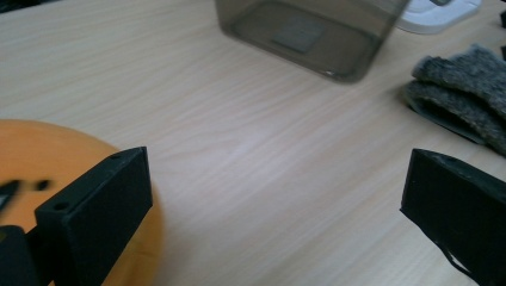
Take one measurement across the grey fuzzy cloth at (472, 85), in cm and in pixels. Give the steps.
Physical span: about 8.2 cm
Opposite edges: (451, 130), (488, 51)
Span in the image = sqrt((488 - 451)^2 + (130 - 51)^2) = 87 px
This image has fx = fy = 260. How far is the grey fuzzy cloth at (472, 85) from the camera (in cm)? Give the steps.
Distance = focal length * physical span / span in the image = 260 * 8.2 / 87 = 24.5 cm
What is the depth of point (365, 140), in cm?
24.4
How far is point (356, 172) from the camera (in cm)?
22.3
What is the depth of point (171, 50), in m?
0.315
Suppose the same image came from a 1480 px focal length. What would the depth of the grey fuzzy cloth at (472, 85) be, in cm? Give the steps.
Distance = focal length * physical span / span in the image = 1480 * 8.2 / 87 = 139.5 cm
